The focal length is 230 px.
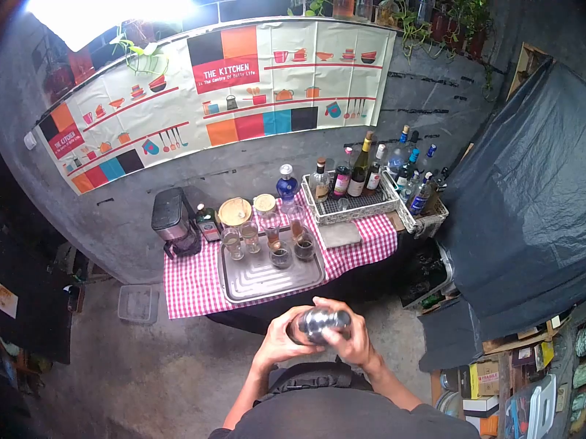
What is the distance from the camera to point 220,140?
0.798 meters

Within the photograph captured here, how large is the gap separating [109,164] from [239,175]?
0.608m

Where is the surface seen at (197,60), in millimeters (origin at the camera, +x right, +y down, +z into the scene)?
(-305, -490, 522)

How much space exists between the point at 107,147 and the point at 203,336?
52.03 inches

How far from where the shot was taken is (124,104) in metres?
0.540

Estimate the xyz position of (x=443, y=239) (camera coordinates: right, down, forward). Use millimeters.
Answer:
(825, 108, 1043)

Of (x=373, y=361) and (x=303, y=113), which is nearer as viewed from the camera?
(x=373, y=361)

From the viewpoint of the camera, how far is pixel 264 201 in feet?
3.428

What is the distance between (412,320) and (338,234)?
104.0cm

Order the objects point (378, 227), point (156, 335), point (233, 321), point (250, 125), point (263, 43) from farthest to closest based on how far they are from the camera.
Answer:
point (156, 335), point (378, 227), point (233, 321), point (250, 125), point (263, 43)

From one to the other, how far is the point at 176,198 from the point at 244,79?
51.7 cm

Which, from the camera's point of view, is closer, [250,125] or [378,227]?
[250,125]

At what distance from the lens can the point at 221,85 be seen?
626mm

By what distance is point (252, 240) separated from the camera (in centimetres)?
88.6

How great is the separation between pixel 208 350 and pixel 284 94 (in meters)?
1.563

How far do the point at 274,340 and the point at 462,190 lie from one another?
3.499ft

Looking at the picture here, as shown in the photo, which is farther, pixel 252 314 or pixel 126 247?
pixel 126 247

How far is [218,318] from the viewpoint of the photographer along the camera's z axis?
0.852 metres

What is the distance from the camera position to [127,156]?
0.700 metres

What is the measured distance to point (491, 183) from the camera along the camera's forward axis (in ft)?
2.317

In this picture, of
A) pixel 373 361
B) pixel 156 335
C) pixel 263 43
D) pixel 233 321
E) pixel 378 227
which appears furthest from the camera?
pixel 156 335

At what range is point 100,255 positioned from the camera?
1.033m

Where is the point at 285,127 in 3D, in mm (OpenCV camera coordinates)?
(-33, -358, 826)
